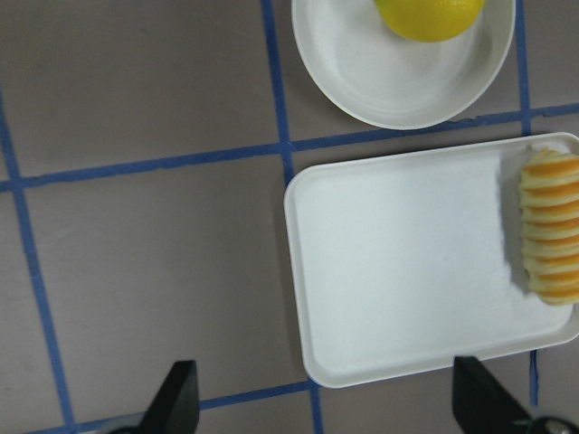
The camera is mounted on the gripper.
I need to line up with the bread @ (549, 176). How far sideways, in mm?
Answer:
For the bread @ (549, 176): 224 millimetres to the right.
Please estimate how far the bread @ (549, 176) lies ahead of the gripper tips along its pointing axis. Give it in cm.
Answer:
About 23.4 centimetres along the axis.
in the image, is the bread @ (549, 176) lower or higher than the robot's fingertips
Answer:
The bread @ (549, 176) is higher in the image.
